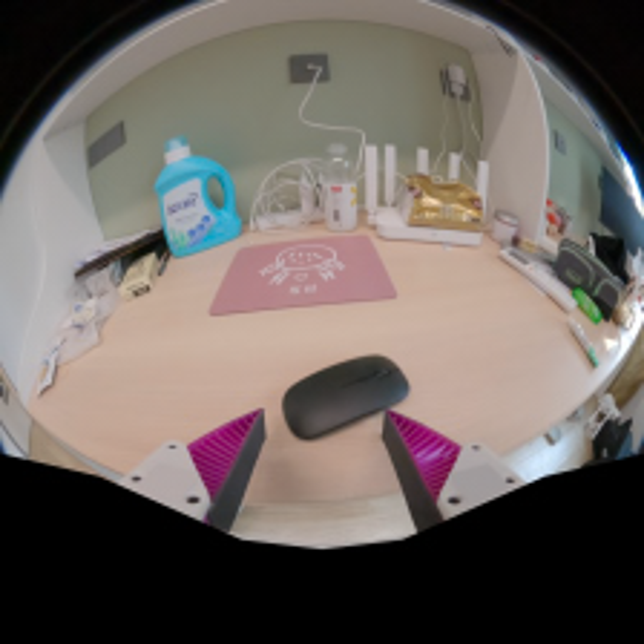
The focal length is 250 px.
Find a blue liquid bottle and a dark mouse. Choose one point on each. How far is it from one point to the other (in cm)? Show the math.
Blue liquid bottle: pixel (191, 219), depth ~ 44.8 cm
Dark mouse: pixel (340, 395), depth ~ 20.2 cm
Gap in the image plane ~ 40.1 cm
Depth gap = 44.8 - 20.2 = 24.6 cm
Distance = sqrt(gap in the image plane**2 + depth gap**2) = sqrt(40.1**2 + 24.6**2) = 47.0 cm
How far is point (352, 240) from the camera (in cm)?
46.0
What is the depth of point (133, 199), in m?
0.49
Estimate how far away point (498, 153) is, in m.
0.40
